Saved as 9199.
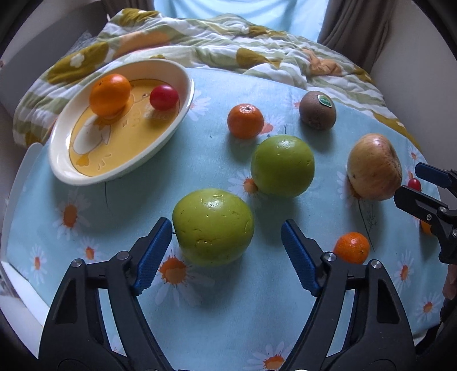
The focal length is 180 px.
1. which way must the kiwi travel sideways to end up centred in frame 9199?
left
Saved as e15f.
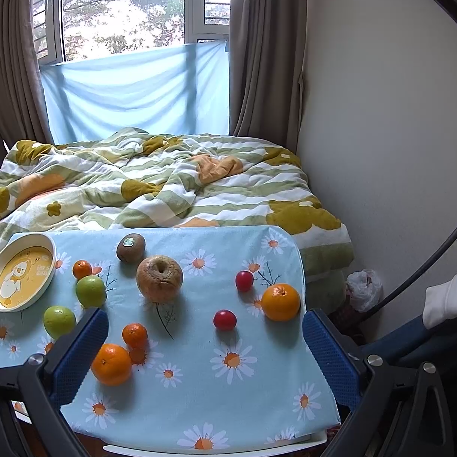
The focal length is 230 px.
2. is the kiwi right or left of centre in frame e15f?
left
